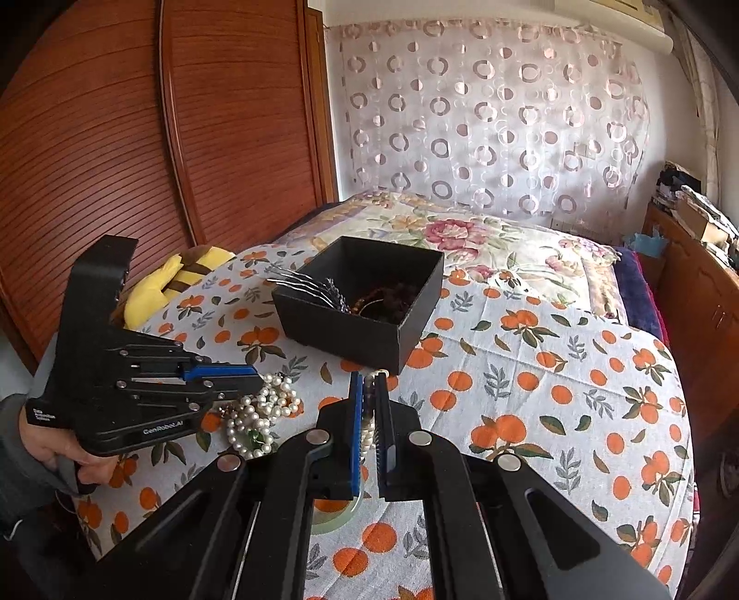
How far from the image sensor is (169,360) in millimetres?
174

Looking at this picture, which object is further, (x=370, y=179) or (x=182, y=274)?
(x=370, y=179)

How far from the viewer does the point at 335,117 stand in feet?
6.35

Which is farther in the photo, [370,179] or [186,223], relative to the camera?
[370,179]

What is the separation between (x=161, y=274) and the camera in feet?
1.67

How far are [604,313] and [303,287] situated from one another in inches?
34.44

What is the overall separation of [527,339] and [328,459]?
250 millimetres

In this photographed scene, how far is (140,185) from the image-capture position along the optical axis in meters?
0.60

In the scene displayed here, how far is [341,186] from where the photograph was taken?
7.601 feet

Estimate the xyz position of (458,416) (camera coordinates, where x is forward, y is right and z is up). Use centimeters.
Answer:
(20.0, 7.0, -8.0)

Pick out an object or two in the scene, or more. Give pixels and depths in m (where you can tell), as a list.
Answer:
- yellow striped plush toy (185, 277): 0.566 m
- pale green jade bangle (344, 515)
- floral quilt (462, 231): 1.106 m
- black open box (360, 319): 0.212 m
- wooden wardrobe doors (116, 162)

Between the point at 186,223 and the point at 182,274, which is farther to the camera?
the point at 186,223

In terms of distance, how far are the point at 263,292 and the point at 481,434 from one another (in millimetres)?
305

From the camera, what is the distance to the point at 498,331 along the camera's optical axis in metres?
0.27

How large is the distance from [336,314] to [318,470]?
15.9 centimetres

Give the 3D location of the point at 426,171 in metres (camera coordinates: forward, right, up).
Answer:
(1.918, 0.435, 1.053)

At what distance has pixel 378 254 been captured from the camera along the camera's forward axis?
12.58 inches

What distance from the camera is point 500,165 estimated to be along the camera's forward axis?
1631 millimetres
